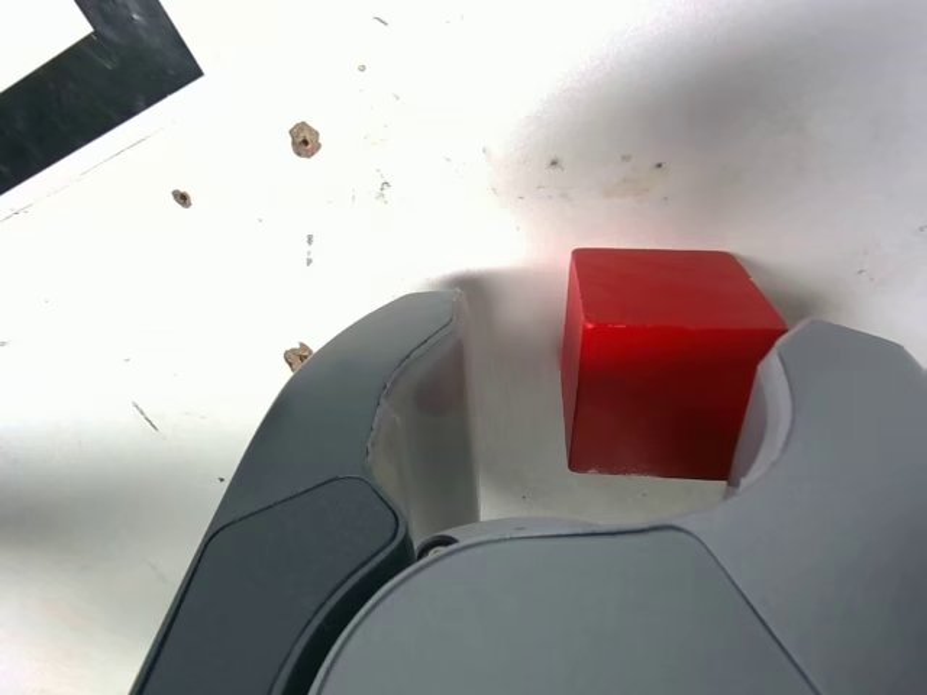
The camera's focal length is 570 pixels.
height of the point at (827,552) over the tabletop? 10 centimetres
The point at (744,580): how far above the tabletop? 10 centimetres
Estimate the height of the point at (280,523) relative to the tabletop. 9 centimetres
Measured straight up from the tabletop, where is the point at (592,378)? 4 centimetres
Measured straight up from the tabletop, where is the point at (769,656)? 11 centimetres
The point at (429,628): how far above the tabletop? 11 centimetres
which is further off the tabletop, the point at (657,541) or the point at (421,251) the point at (657,541)
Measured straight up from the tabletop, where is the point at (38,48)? 0 centimetres
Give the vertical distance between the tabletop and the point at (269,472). 8 centimetres
